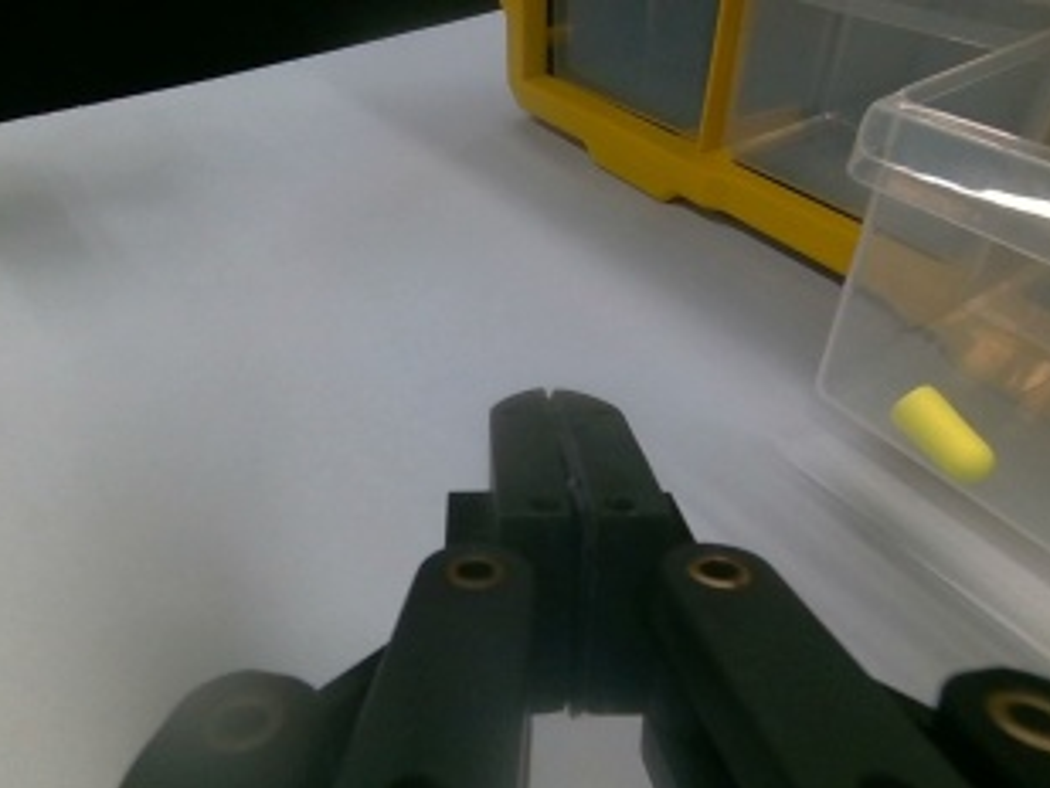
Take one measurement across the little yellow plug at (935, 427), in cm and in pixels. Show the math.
Physical size ~ 2.4 cm
Edges: (906, 395), (981, 478)
Size in the image = sqrt((981 - 906)**2 + (478 - 395)**2) = 112 px
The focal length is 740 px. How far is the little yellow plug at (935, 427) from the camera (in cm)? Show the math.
Depth = focal length * physical size / size in the image = 740 * 2.4 / 112 = 15.9 cm
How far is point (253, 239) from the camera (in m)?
0.32
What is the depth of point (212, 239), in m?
0.32
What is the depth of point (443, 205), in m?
0.34
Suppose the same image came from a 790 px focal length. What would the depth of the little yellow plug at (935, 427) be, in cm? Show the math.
Depth = focal length * physical size / size in the image = 790 * 2.4 / 112 = 16.9 cm
